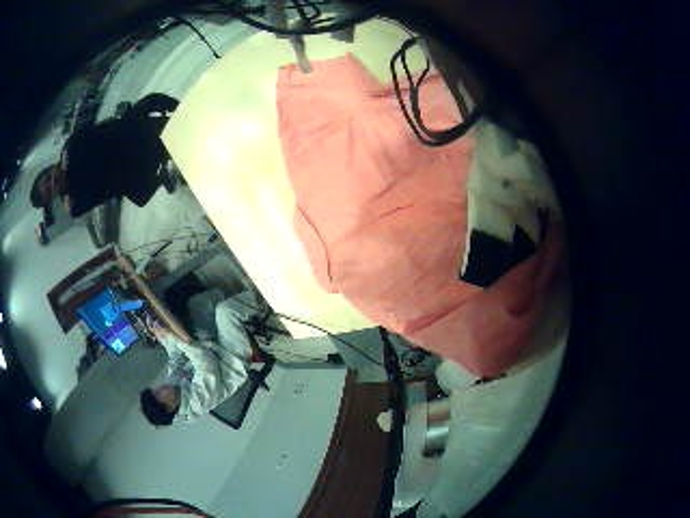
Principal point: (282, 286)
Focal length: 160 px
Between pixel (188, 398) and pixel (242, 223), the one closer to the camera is pixel (242, 223).
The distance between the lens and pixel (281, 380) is 189 centimeters.
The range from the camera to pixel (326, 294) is 38 centimeters.
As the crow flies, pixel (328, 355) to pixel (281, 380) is 72 centimeters.
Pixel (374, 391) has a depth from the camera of 126 centimeters.
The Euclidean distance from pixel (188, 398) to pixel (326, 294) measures 107 centimeters.
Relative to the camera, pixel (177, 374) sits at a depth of 95 centimeters.
